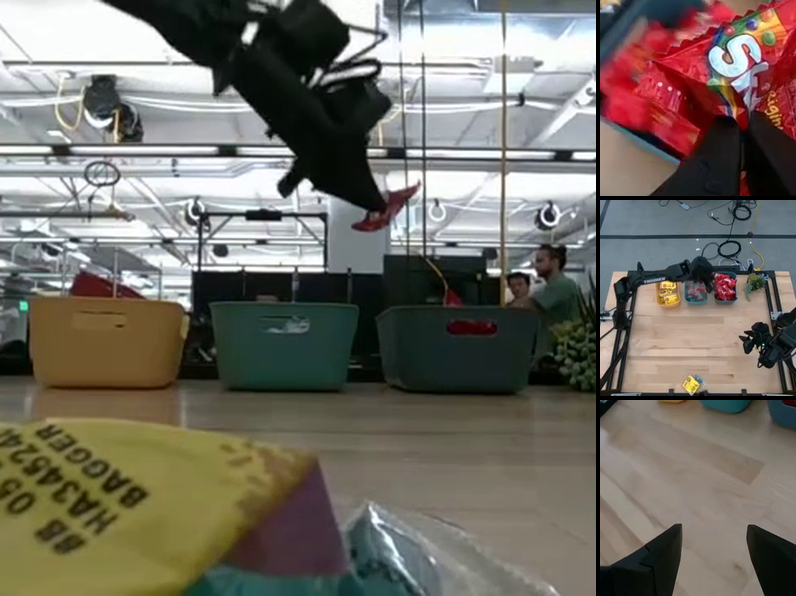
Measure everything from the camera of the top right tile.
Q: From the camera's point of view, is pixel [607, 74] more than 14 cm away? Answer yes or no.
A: Yes
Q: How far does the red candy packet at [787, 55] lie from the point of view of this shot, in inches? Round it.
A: Approximately 4 in
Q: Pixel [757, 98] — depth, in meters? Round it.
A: Approximately 0.11 m
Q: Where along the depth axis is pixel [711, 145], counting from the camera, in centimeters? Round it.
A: Approximately 8 cm
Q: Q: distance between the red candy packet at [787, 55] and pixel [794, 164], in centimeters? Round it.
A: Approximately 5 cm
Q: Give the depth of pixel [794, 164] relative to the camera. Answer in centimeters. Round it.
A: Approximately 7 cm
